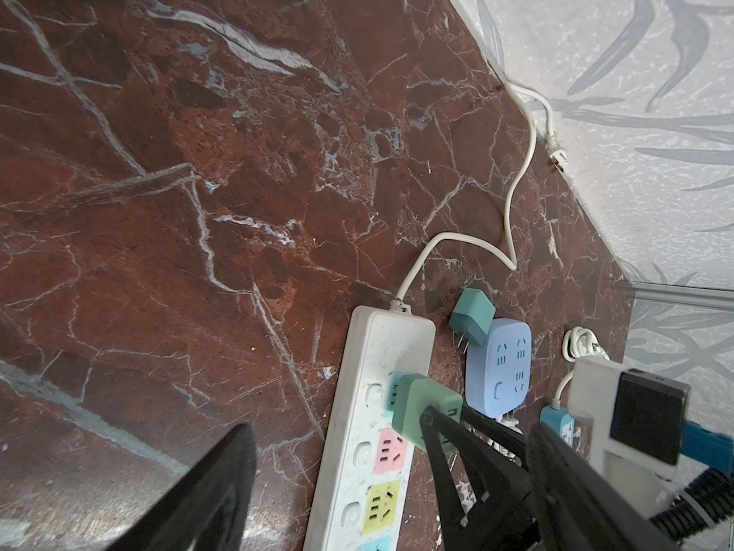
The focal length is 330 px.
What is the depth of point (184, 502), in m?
0.066
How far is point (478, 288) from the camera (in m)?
0.399
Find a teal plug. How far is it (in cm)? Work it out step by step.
Location: (470, 319)
Edge pixels: (464, 338), (481, 291)
Apparent span = sqrt((481 - 464)**2 + (338 - 291)**2) = 50 px
Actual span ~ 5.1 cm
Distance = focal length * actual span / apparent span = 330 * 5.1 / 50 = 33.7 cm
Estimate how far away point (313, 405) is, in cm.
26.3
